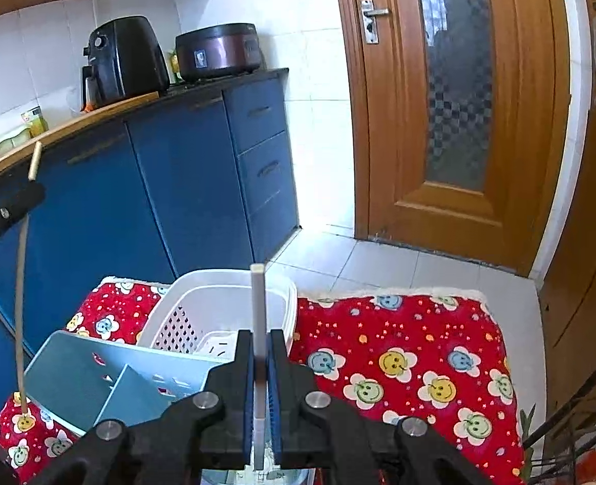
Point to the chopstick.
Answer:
(20, 294)

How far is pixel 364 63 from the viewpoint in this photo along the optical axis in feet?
3.385

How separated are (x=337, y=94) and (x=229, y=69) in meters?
0.436

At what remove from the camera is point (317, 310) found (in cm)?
34.7

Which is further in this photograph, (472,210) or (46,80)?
(472,210)

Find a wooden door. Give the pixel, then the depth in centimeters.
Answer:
[451,82], 94.1 centimeters

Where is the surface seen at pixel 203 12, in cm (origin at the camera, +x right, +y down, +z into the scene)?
(-39.5, -108.0, 112.5)

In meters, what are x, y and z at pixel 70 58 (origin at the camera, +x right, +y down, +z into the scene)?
(-0.797, -0.704, 0.780)

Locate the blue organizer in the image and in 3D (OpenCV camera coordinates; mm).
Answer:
(88,381), at (-163, 109, 190)

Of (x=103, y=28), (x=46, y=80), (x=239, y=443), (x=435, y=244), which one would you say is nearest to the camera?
(x=239, y=443)

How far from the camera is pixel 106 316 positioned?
0.377 metres

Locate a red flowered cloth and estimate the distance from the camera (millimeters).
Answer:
(410,355), 293 millimeters

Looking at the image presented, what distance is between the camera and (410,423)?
0.068m

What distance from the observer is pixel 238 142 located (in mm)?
1029

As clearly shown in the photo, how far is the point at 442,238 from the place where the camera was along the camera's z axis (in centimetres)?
127.9

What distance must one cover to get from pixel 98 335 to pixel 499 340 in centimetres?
50.7

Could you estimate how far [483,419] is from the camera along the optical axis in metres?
0.221

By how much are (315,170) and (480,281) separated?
34.49 inches

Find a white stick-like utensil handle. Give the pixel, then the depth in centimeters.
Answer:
[258,294], 9.7 centimeters

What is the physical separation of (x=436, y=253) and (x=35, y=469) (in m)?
1.479

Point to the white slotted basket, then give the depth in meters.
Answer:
(226, 294), 0.317 meters

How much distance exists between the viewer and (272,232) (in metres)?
1.357

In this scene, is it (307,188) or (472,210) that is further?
(307,188)
